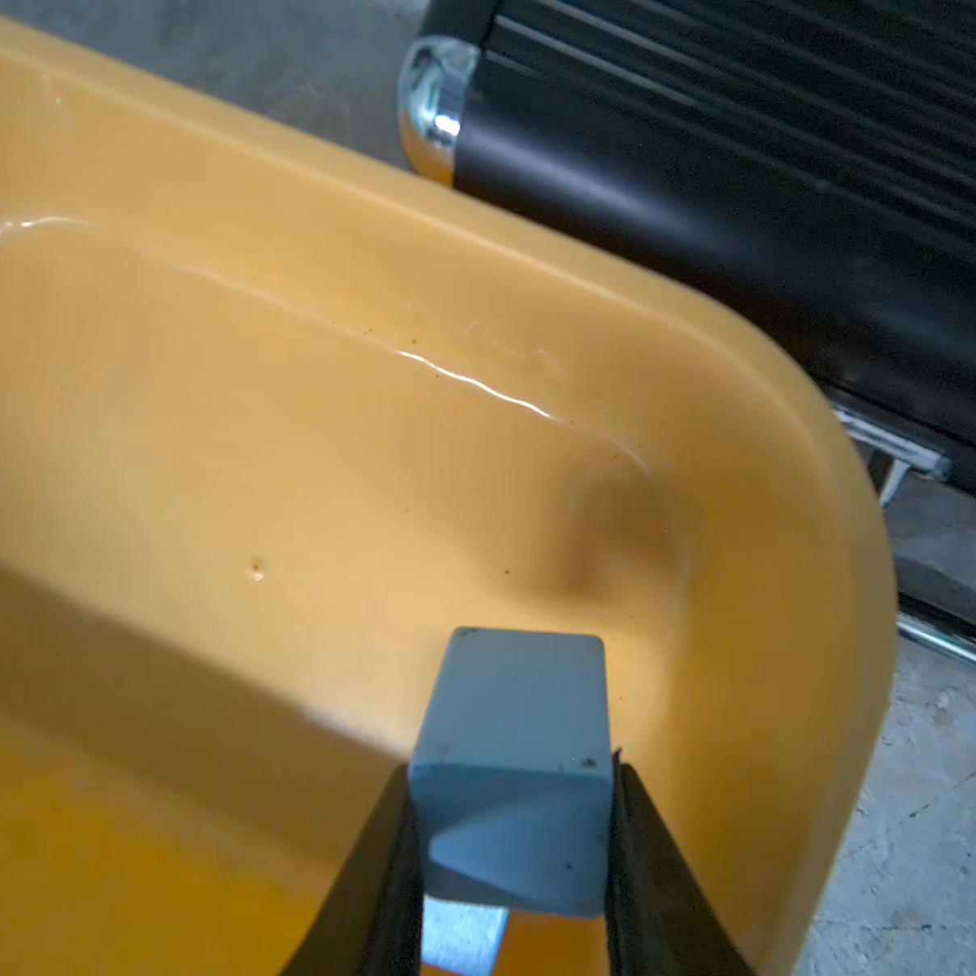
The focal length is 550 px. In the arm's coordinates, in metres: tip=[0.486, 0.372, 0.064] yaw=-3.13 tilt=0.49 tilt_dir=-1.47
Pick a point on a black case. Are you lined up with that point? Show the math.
Black case: at (893, 212)
Going straight down, the gripper lands at: (508, 795)
Offset right in the image ≈ 0.055 m
Offset up in the image ≈ 0.087 m
Image right, in the arm's axes = (cos(yaw), sin(yaw)) = (cos(-3.13), sin(-3.13)) = (-1.000, -0.012)
Image up, in the arm's axes = (-sin(yaw), cos(yaw)) = (0.012, -1.000)
Move = offset right · image right + offset up · image up = 0.055 · (-1.000, -0.012) + 0.087 · (0.012, -1.000) = (-0.054, -0.088) m
New position = tip + move = (0.486, 0.372) + (-0.054, -0.088) = (0.432, 0.284) m
Length of the move = √((-0.054)² + (-0.088)²) = 0.103 m
Lined up (within 0.02 m)? 0.103 ≥ 0.02, so no
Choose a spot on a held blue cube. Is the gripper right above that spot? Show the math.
Held blue cube: at (515, 719)
Going straight down, the gripper lands at: (508, 795)
Offset right in the image ≈ 0.001 m
Offset up in the image ≈ 0.017 m
Image right, in the arm's axes = (cos(yaw), sin(yaw)) = (cos(-3.13), sin(-3.13)) = (-1.000, -0.012)
Image up, in the arm's axes = (-sin(yaw), cos(yaw)) = (0.012, -1.000)
Move = offset right · image right + offset up · image up = 0.001 · (-1.000, -0.012) + 0.017 · (0.012, -1.000) = (-0.001, -0.017) m
New position = tip + move = (0.486, 0.372) + (-0.001, -0.017) = (0.485, 0.355) m
Length of the move = √((-0.001)² + (-0.017)²) = 0.017 m
Lined up (within 0.02 m)? 0.017 < 0.02, so yes
